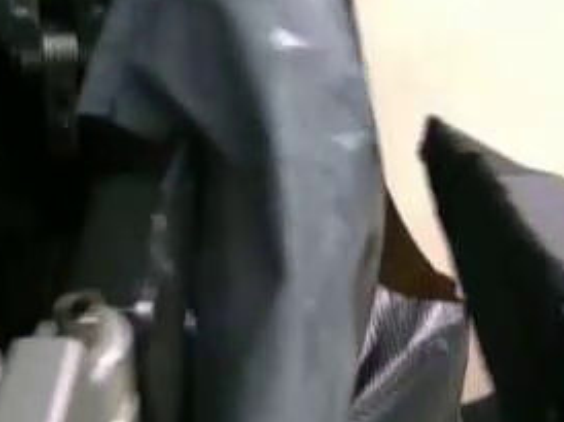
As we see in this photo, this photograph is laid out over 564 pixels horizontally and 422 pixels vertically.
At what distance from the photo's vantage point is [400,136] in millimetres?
550

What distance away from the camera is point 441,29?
56.8cm

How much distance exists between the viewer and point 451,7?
571mm

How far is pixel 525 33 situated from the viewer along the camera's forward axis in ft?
1.75

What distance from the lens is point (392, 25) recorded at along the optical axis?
1.943 ft

